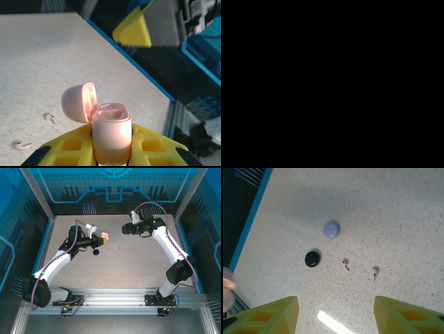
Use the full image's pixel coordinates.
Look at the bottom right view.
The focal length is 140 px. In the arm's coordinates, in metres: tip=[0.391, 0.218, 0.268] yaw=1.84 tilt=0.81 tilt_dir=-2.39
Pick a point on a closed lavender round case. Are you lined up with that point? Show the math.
Closed lavender round case: at (331, 230)
Spot straight below the gripper: (384, 289)
Offset right in the picture ≈ -0.125 m
Offset up in the picture ≈ 0.164 m
Picture right, in the arm's axes = (cos(yaw), sin(yaw)) = (cos(1.84), sin(1.84)) = (-0.266, 0.964)
Picture up, in the arm's axes = (-sin(yaw), cos(yaw)) = (-0.964, -0.266)
Move = offset right × picture right + offset up × picture up = -0.125 × (-0.266, 0.964) + 0.164 × (-0.964, -0.266) = (-0.125, -0.164) m
Target = tip + move = (0.391, 0.218) + (-0.125, -0.164) = (0.266, 0.054) m
Length of the move = √((-0.125)² + (-0.164)²) = 0.206 m
Lined up (within 0.02 m)? 0.206 ≥ 0.02, so no
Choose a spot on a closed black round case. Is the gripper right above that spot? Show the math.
Closed black round case: at (312, 259)
Spot straight below the gripper: (384, 289)
Offset right in the picture ≈ -0.192 m
Offset up in the picture ≈ 0.088 m
Picture right, in the arm's axes = (cos(yaw), sin(yaw)) = (cos(1.84), sin(1.84)) = (-0.266, 0.964)
Picture up, in the arm's axes = (-sin(yaw), cos(yaw)) = (-0.964, -0.266)
Move = offset right × picture right + offset up × picture up = -0.192 × (-0.266, 0.964) + 0.088 × (-0.964, -0.266) = (-0.034, -0.208) m
Target = tip + move = (0.391, 0.218) + (-0.034, -0.208) = (0.357, 0.010) m
Length of the move = √((-0.034)² + (-0.208)²) = 0.211 m
Lined up (within 0.02 m)? 0.211 ≥ 0.02, so no
